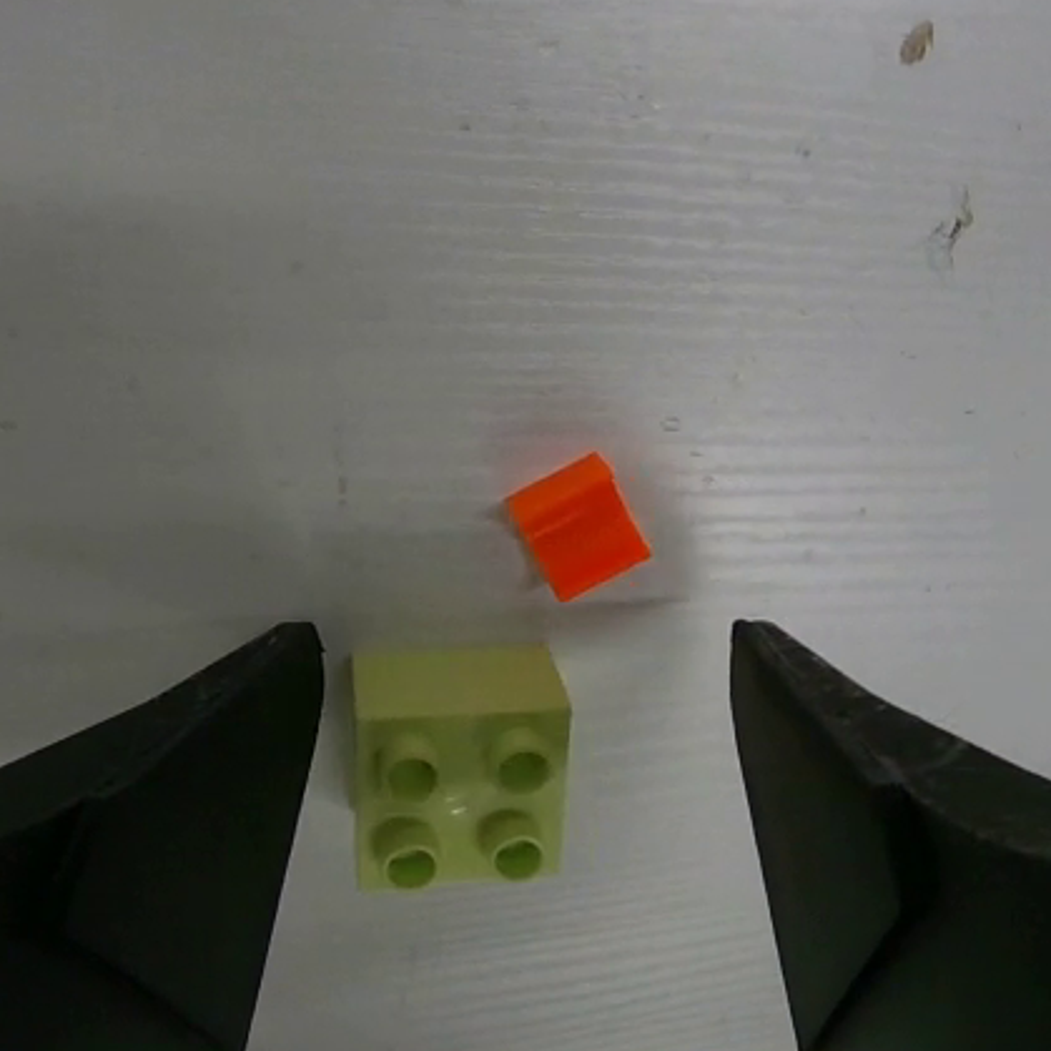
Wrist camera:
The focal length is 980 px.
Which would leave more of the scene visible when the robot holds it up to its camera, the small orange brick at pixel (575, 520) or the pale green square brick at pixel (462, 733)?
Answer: The small orange brick
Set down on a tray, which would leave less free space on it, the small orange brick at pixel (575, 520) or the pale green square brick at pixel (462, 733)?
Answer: The pale green square brick
